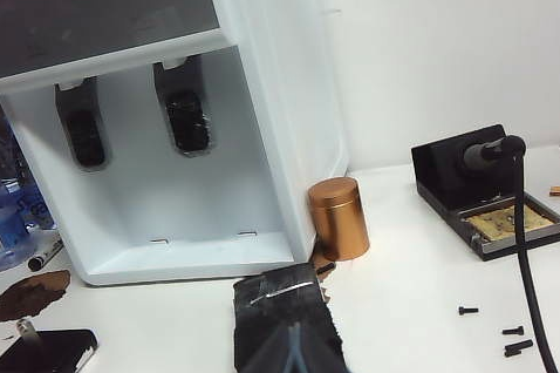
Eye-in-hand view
If the left and right halves of the photo were swapped, would the part of the black soldering-iron stand near [489, 201] end up in the right half?
(A) yes
(B) no

(B)

Going by the picture, should the black soldering-iron stand near [489, 201] be shifted right or left to make it less off-centre?
(A) left
(B) right

(A)

